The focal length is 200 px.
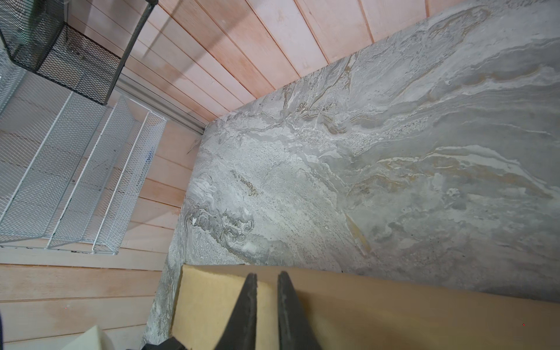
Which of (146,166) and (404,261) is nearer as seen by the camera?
(404,261)

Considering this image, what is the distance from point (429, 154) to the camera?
213 mm

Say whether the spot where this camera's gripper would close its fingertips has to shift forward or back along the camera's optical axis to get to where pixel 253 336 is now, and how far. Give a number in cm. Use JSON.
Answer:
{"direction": "back", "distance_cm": 2.6}

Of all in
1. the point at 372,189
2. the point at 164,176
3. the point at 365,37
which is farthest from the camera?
the point at 164,176

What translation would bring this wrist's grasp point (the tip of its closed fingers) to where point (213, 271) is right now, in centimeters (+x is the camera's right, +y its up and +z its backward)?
(-3.7, -1.7, -4.7)

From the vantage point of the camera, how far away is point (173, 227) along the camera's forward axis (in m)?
0.642

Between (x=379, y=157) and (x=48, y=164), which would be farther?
(x=48, y=164)

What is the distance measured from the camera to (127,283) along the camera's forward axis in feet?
1.801

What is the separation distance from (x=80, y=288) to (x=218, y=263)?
0.386m

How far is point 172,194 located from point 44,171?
28.9cm

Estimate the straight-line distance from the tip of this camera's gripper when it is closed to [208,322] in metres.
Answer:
0.065

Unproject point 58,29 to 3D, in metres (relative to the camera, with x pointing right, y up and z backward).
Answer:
(-0.382, 0.246, -0.358)

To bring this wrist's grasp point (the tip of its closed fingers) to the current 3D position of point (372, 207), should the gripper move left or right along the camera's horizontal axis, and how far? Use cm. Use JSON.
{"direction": "right", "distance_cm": 12.8}

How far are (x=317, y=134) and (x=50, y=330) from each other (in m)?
0.709

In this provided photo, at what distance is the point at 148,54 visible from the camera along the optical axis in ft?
1.503

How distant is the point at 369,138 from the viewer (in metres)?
0.265

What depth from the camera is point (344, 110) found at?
30.8cm

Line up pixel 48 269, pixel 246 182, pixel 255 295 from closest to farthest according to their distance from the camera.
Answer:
pixel 255 295 → pixel 246 182 → pixel 48 269

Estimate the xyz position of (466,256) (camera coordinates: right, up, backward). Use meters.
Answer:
(0.175, -0.069, -0.171)

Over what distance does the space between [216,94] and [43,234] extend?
0.487 m

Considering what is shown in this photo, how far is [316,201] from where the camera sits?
287 millimetres

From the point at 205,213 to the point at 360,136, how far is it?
383 millimetres

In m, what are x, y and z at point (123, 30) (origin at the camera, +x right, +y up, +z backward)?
(-0.300, 0.279, -0.413)

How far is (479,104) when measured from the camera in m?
0.198

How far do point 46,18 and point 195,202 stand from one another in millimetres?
424

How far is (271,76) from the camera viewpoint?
43.5cm
